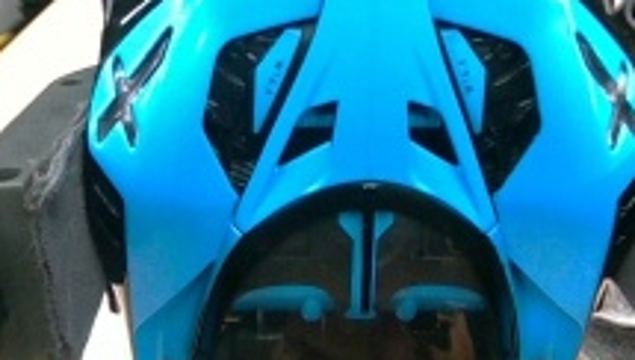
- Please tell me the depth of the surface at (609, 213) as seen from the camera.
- Estimated at 82 mm.
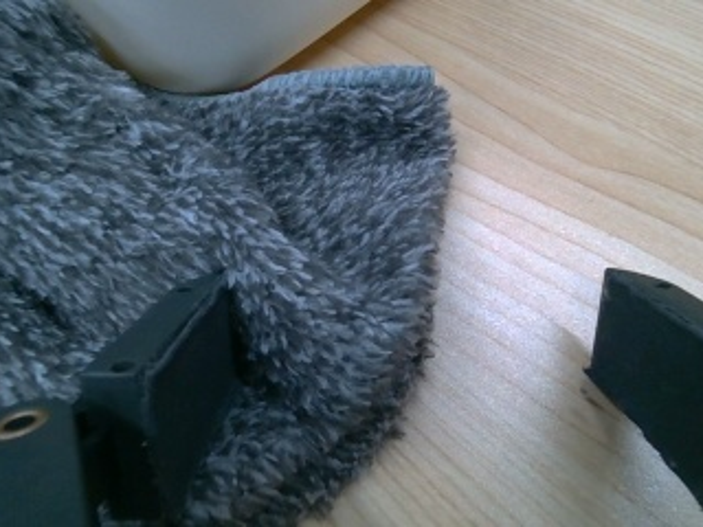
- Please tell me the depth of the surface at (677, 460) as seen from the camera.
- Estimated at 68 mm.
